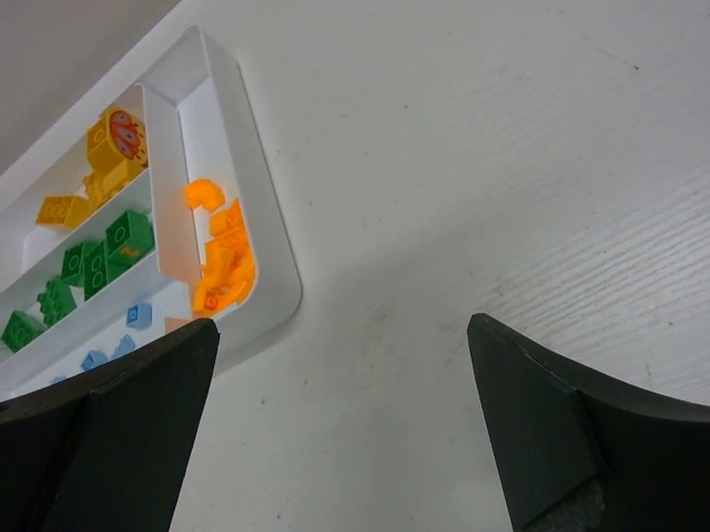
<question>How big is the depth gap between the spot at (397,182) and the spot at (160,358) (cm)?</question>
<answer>Approximately 15.4 cm</answer>
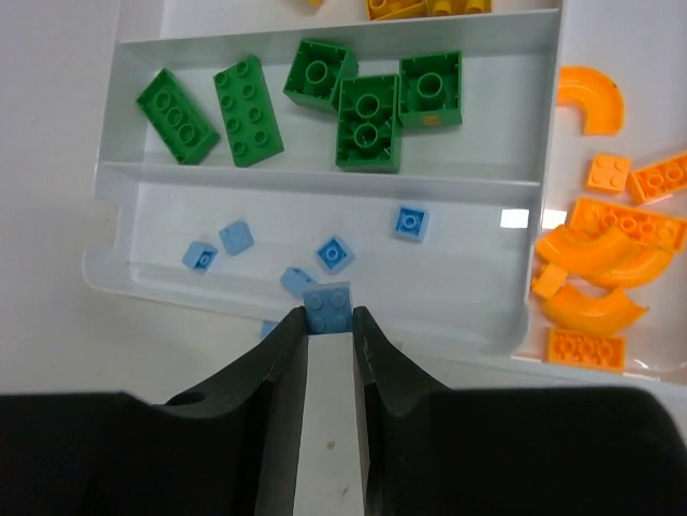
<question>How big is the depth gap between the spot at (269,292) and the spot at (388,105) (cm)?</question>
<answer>Approximately 4.1 cm</answer>
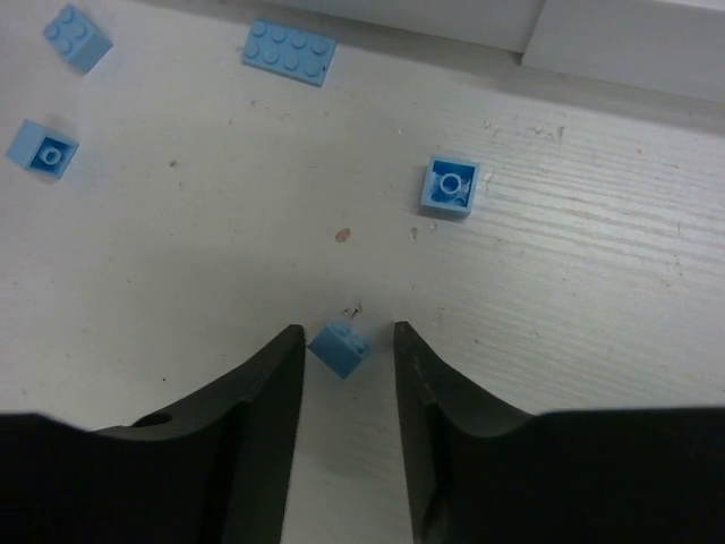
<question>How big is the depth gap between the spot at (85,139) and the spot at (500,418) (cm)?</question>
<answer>Approximately 9.9 cm</answer>
